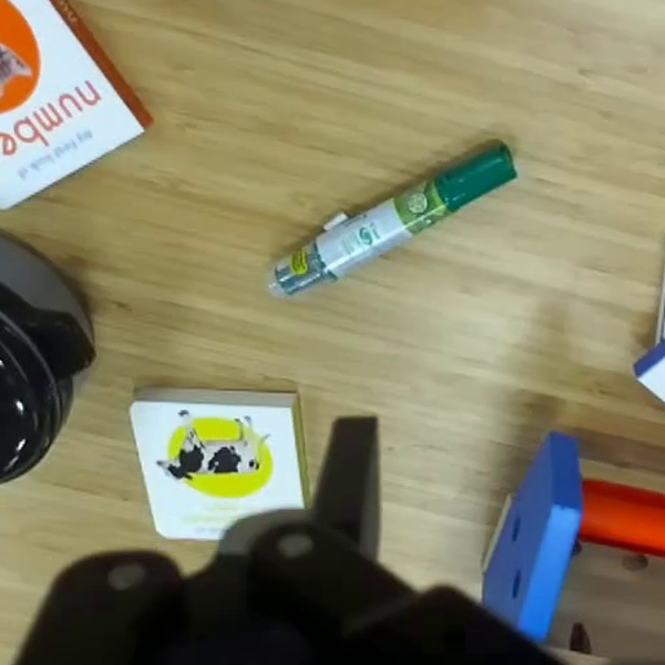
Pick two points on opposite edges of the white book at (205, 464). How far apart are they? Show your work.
Physical size ≈ 9.6 cm
Opposite edges: (141, 464), (304, 464)
Apparent size = 304 − 141 = 163 px
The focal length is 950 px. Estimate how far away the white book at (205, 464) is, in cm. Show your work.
Distance from the camera = focal length × physical size / apparent size = 950 × 9.6 / 163 = 56.0 cm
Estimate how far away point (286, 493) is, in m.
0.554
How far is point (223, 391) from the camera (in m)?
0.529
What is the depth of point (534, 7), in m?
0.411
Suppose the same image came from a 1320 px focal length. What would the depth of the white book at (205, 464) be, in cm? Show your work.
Distance from the camera = focal length × physical size / apparent size = 1320 × 9.6 / 163 = 77.7 cm
